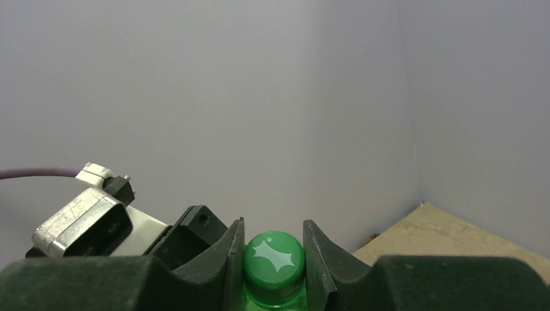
Straight-line distance, point column 332, row 23 to the green cap at column 274, row 263: 64.3 cm.
For point column 300, row 169 versus the green cap at column 274, row 263, closer to the camera is the green cap at column 274, row 263.
Relative to the camera, point column 246, row 168 sits at a depth of 65.5 cm.
The camera is separated from point column 128, row 221 by 19.5 cm.
